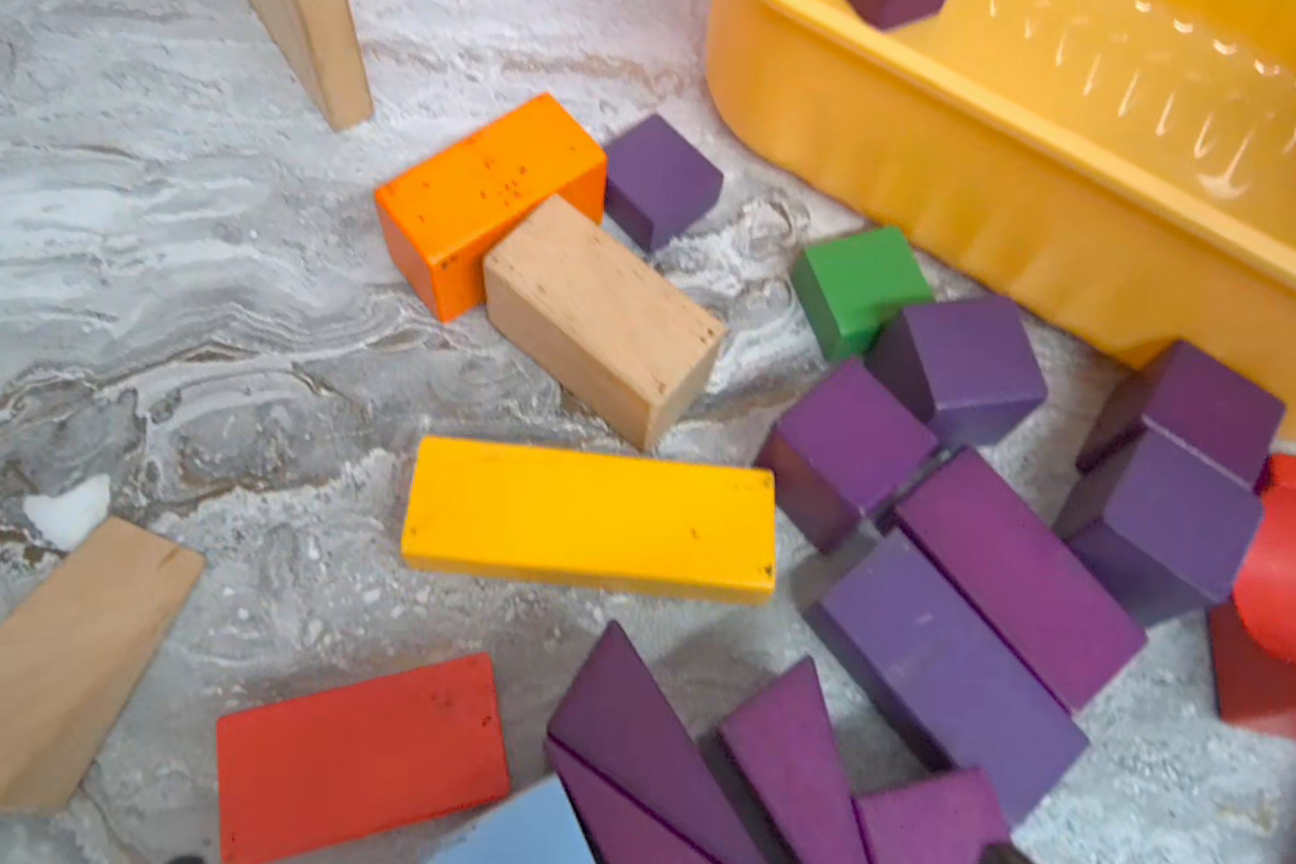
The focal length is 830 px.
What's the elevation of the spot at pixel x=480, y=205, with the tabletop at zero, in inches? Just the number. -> 1.2
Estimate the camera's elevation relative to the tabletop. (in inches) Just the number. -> 8.2
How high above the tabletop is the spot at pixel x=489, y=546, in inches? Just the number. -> 0.6
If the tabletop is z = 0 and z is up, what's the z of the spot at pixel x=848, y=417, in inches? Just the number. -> 1.1
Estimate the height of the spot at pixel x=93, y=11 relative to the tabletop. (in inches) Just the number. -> 0.0
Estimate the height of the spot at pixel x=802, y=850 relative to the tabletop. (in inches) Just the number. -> 1.1
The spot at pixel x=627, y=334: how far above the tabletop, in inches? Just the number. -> 1.2
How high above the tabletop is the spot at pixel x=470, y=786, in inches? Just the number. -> 0.6
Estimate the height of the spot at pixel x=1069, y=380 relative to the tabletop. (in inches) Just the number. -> 0.0
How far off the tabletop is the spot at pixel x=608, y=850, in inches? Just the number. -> 1.2
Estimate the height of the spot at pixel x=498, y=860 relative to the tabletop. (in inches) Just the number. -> 1.2
